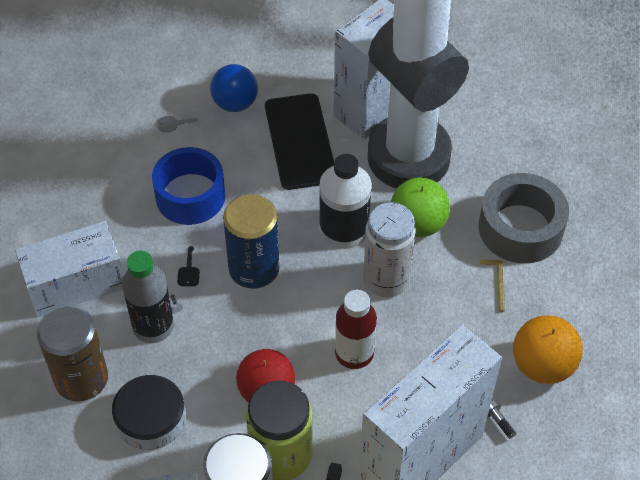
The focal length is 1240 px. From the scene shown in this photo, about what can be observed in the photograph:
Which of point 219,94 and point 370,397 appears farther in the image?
point 219,94

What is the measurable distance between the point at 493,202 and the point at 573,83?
0.291m

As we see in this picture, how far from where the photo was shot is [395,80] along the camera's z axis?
1.532m

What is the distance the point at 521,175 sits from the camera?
163.8cm

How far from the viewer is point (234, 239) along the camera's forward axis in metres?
1.506

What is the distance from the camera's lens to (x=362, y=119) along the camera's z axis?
1.702m

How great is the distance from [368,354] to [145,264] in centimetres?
29.2

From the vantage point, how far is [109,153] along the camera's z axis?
1718 millimetres

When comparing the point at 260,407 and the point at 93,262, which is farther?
the point at 93,262

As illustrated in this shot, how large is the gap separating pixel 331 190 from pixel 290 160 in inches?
6.67

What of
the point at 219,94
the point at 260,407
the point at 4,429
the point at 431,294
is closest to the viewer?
the point at 260,407

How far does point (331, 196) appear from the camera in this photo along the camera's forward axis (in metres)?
1.550

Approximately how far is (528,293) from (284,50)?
1.738 feet

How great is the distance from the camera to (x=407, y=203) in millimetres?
1589

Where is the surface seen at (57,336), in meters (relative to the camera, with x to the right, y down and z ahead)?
(-0.299, 0.110, 1.411)

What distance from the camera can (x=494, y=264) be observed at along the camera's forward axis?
5.284ft

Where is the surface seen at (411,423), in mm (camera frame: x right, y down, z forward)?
(94, 188, 1271)

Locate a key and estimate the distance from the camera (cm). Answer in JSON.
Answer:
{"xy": [188, 272], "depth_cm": 160.3}

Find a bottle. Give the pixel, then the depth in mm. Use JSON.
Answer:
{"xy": [355, 330], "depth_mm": 1454}
